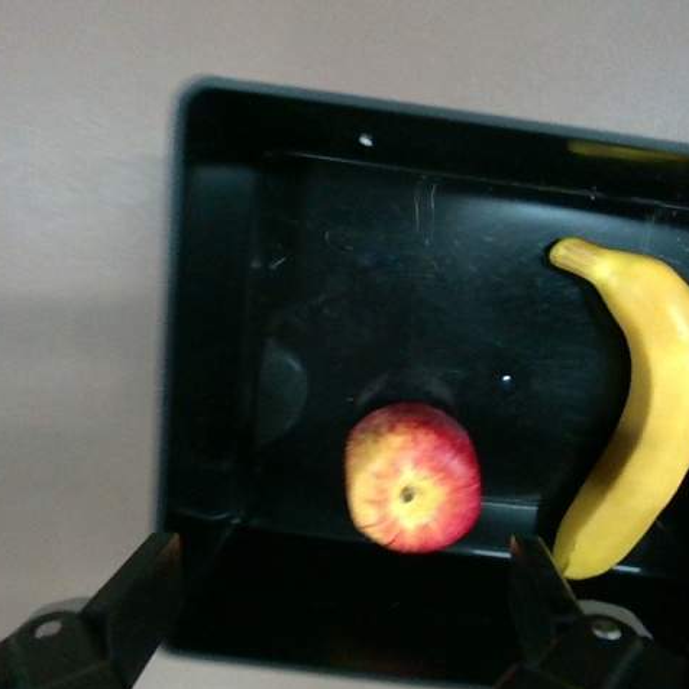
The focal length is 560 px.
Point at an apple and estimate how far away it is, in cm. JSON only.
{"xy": [413, 478], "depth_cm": 26.4}
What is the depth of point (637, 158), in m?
0.220
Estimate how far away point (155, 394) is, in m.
0.330
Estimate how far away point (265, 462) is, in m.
0.334
